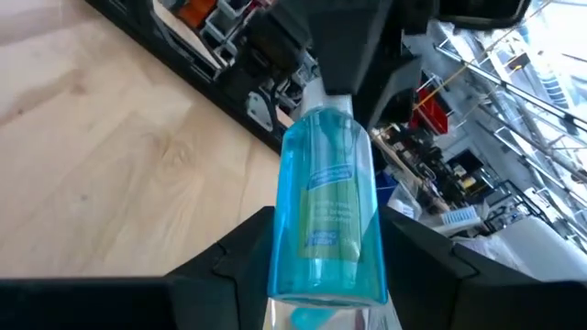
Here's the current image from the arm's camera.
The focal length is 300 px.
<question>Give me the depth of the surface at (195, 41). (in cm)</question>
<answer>50.3 centimetres</answer>
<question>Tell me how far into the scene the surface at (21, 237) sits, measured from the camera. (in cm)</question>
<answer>16.0 centimetres</answer>
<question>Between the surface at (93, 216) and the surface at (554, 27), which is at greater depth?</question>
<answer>the surface at (554, 27)</answer>
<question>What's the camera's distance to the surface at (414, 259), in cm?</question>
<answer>7.6 centimetres</answer>
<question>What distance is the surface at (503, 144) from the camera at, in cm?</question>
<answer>447.6 centimetres</answer>
